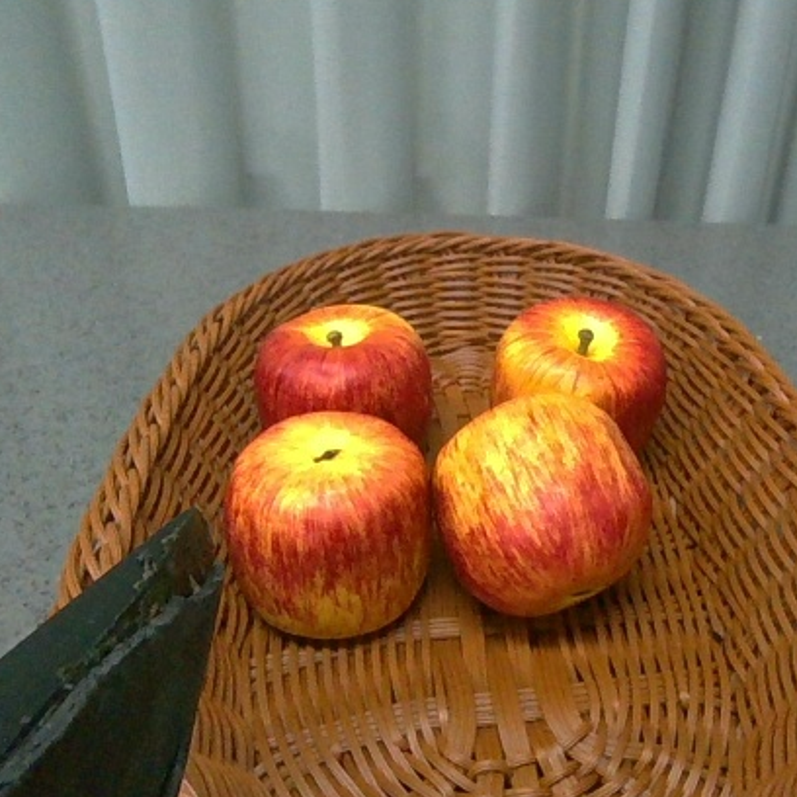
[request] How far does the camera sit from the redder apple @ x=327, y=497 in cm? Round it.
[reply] Along the camera's viewing axis, the redder apple @ x=327, y=497 is 23 centimetres out.
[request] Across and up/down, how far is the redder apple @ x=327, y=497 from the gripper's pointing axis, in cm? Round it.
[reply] The sideways and vertical offset from the gripper's axis to the redder apple @ x=327, y=497 is 5 centimetres left and 8 centimetres down.
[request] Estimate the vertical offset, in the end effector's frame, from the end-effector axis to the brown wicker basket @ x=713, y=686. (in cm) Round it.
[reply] In the eye-in-hand camera, the up/down gap between the gripper's aim and the brown wicker basket is 14 centimetres down.
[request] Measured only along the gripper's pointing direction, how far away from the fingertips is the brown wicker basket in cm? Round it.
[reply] Along the gripper's pointing direction, the brown wicker basket lies ahead of the fingertips by 8 centimetres.
